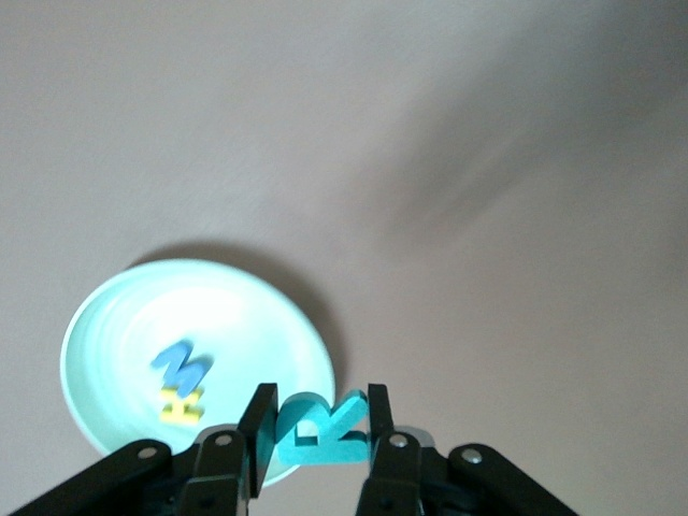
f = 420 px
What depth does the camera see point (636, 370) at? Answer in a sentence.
I'd estimate 32.4 centimetres.
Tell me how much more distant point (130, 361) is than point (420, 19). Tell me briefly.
6.8 centimetres more distance.
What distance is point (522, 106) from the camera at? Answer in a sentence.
I'd estimate 26.5 centimetres.
